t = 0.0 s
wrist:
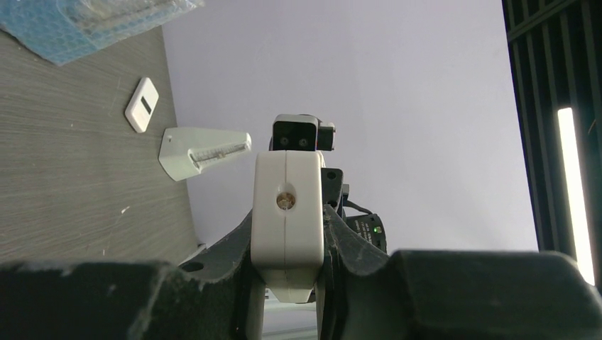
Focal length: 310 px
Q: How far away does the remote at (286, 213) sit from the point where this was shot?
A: about 8.7 cm
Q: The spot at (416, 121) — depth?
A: about 84.4 cm
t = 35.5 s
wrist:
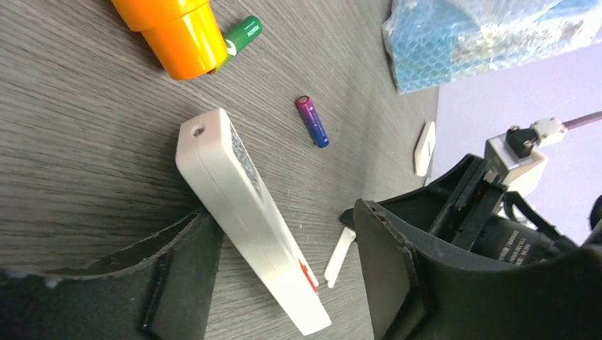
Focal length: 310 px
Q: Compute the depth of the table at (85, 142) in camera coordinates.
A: about 10.0 cm
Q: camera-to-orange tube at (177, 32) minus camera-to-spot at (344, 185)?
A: about -18.8 cm
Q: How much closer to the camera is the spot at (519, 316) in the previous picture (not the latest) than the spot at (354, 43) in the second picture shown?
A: 26.0 cm
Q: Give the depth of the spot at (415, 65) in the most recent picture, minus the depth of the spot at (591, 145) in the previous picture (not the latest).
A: -151.0 cm
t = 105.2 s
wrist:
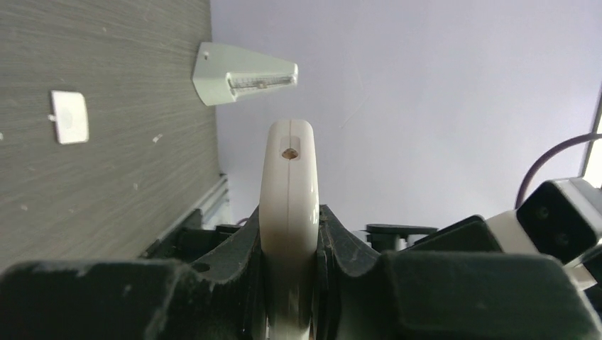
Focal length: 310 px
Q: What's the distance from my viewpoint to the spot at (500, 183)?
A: about 80.2 cm
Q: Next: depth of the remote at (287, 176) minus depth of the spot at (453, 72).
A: about -63.9 cm
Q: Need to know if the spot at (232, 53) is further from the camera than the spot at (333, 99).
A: no
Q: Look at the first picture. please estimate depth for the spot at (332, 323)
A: about 8.1 cm
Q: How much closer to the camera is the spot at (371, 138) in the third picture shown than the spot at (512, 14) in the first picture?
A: 145.8 cm
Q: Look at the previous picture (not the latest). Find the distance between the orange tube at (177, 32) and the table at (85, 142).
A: about 4.7 cm
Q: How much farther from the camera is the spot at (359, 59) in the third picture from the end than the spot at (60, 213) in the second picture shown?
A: 74.7 cm
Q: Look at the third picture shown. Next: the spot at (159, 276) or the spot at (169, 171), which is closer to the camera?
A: the spot at (159, 276)
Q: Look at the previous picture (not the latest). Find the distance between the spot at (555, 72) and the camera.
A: about 70.2 cm
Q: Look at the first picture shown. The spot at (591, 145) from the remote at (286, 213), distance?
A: about 255.5 cm
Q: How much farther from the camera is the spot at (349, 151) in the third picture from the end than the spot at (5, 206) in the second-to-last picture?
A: 76.3 cm
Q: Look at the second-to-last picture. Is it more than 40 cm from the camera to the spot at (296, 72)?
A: no
